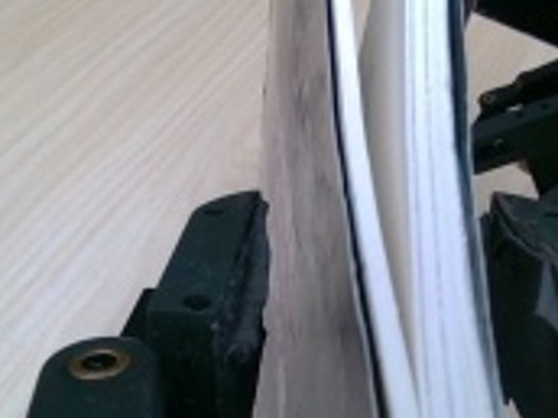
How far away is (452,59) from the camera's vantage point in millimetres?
96

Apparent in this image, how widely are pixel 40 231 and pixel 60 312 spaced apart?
0.050m

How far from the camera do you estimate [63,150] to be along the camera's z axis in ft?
1.314

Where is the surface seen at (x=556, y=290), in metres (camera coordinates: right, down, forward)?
(0.034, 0.010, 0.083)

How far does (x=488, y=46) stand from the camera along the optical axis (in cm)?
48.7

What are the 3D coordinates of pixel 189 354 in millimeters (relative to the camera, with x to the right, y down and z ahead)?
(-9, 15, 73)

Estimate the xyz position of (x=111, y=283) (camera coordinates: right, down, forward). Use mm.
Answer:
(-82, 37, 351)

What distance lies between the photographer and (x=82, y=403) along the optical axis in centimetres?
6.4

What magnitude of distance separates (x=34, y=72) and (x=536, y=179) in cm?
30.0

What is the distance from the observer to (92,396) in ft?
0.213

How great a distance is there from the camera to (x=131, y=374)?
0.223 ft

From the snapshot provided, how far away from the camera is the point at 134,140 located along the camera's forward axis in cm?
40.9

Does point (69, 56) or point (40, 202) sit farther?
point (69, 56)

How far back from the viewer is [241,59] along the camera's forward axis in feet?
1.497

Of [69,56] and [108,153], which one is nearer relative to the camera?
[108,153]

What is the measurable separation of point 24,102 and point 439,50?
36.9 centimetres

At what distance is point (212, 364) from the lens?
73 millimetres

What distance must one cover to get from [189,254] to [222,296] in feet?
0.040

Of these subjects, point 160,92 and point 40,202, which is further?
point 160,92

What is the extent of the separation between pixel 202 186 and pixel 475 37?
0.234 metres

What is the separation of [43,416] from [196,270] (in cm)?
2.5
